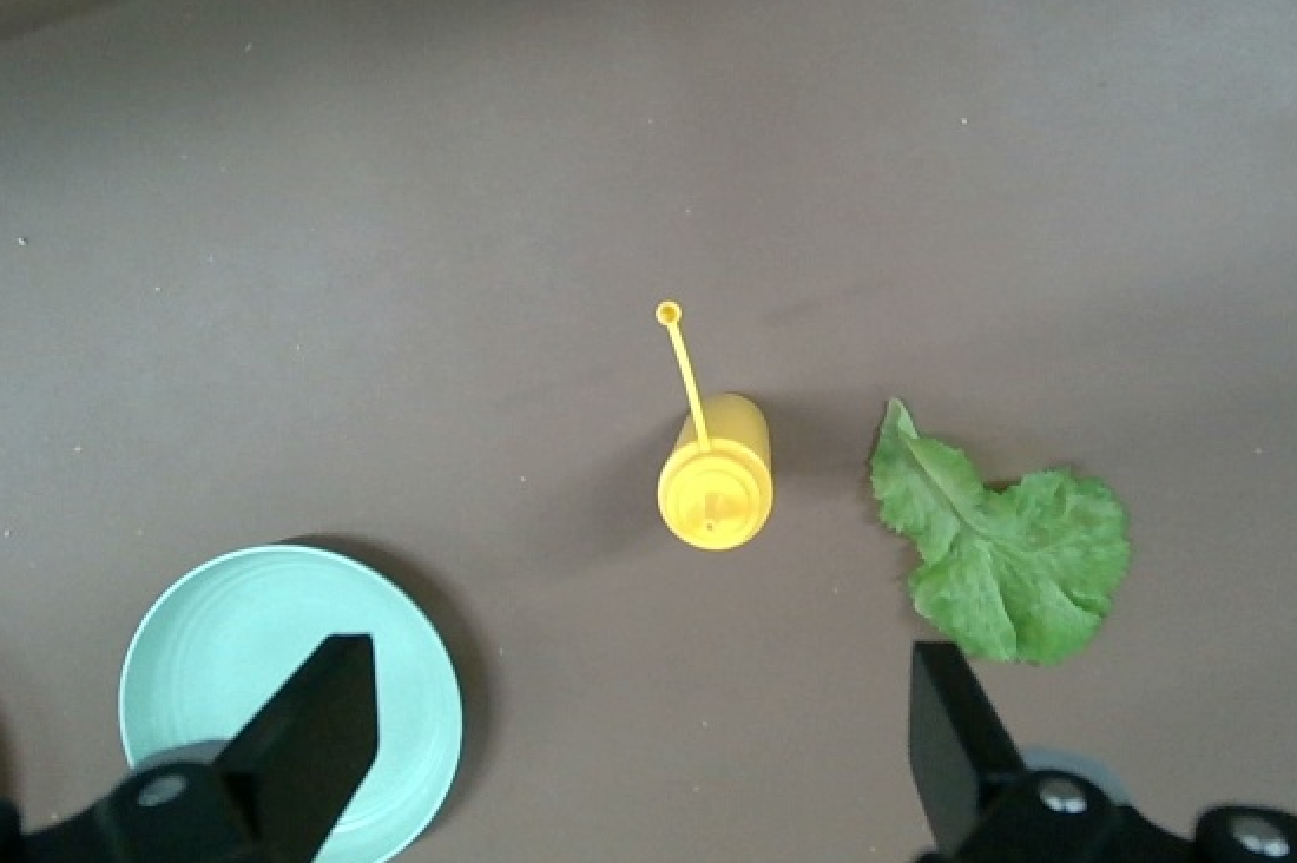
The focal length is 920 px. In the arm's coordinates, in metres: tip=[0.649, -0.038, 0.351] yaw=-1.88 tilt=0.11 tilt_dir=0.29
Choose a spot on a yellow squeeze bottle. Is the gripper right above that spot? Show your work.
Yellow squeeze bottle: pixel (718, 472)
Where the gripper would land: (711, 465)
Gap right in the image ≈ 0.002 m
Gap up in the image ≈ -0.003 m
Image right, in the arm's axes = (cos(yaw), sin(yaw)) = (cos(-1.88), sin(-1.88)) = (-0.304, -0.953)
Image up, in the arm's axes = (-sin(yaw), cos(yaw)) = (0.953, -0.304)
Move = gap right * image right + gap up * image up = 0.002 * (-0.304, -0.953) + (-0.003) * (0.953, -0.304) = (-0.003, -0.001) m
Target = tip + move = (0.649, -0.038) + (-0.003, -0.001) = (0.646, -0.039) m
Distance to move = sqrt((-0.003)^2 + (-0.001)^2) = 0.003 m
Lined up (within 0.02 m)? 0.003 < 0.02, so yes
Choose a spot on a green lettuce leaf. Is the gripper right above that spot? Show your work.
Green lettuce leaf: pixel (1022, 567)
Where the gripper would land: (711, 465)
Gap right in the image ≈ 0.163 m
Gap up in the image ≈ -0.082 m
Image right, in the arm's axes = (cos(yaw), sin(yaw)) = (cos(-1.88), sin(-1.88)) = (-0.304, -0.953)
Image up, in the arm's axes = (-sin(yaw), cos(yaw)) = (0.953, -0.304)
Move = gap right * image right + gap up * image up = 0.163 * (-0.304, -0.953) + (-0.082) * (0.953, -0.304) = (-0.128, -0.130) m
Target = tip + move = (0.649, -0.038) + (-0.128, -0.130) = (0.521, -0.168) m
Distance to move = sqrt((-0.128)^2 + (-0.130)^2) = 0.182 m
Lined up (within 0.02 m)? 0.182 >= 0.02, so no
